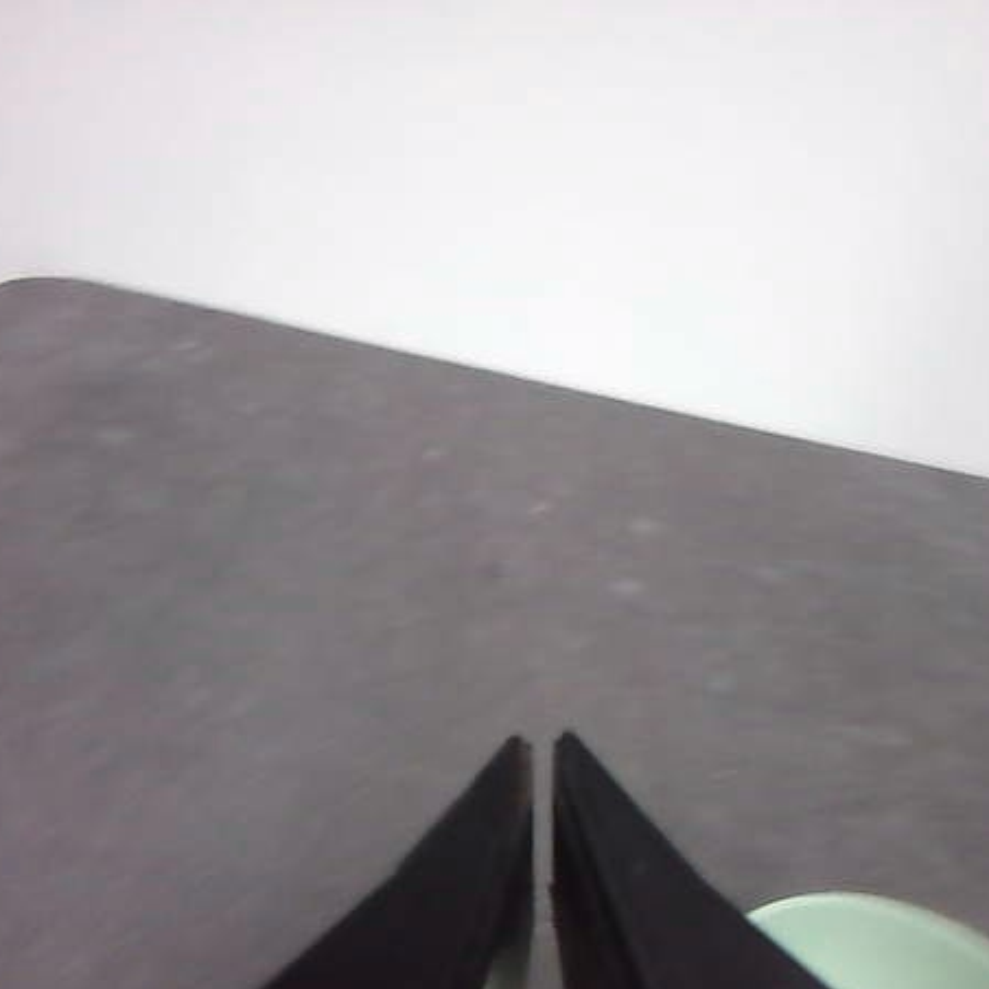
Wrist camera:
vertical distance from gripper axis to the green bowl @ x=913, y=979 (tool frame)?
Down by 16.9 centimeters
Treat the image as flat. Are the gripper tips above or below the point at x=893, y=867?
Above
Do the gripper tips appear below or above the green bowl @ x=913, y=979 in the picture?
Above
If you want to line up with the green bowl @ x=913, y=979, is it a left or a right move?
Right
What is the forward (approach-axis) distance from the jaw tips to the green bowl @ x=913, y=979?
13.5 centimeters
